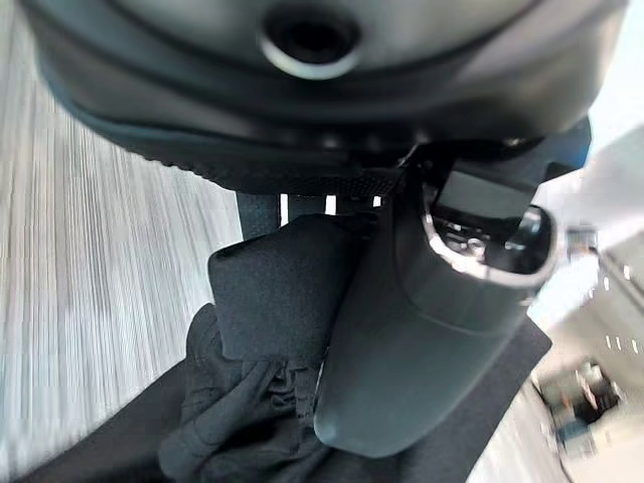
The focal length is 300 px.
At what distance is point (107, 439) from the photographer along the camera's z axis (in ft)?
0.55

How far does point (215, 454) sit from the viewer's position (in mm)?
115

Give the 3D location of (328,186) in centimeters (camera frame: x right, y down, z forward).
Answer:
(-0.2, -1.9, 8.7)

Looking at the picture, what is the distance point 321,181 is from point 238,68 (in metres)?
0.04

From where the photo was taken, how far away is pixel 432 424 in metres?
0.09

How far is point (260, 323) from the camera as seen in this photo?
0.315 feet

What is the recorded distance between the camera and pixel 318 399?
3.89 inches

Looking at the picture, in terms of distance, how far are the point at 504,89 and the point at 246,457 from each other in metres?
0.14

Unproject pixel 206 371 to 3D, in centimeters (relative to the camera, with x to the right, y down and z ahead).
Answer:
(-5.3, 4.8, 12.4)

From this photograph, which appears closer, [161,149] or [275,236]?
[161,149]

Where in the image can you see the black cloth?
(273, 303)

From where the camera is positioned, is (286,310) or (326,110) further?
(286,310)

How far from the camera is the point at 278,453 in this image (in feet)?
0.38

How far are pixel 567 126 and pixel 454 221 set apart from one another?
25 mm

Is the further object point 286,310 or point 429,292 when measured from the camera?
point 286,310

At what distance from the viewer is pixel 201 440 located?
114 millimetres

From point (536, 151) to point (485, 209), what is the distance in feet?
0.04

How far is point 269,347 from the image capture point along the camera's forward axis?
0.10 meters
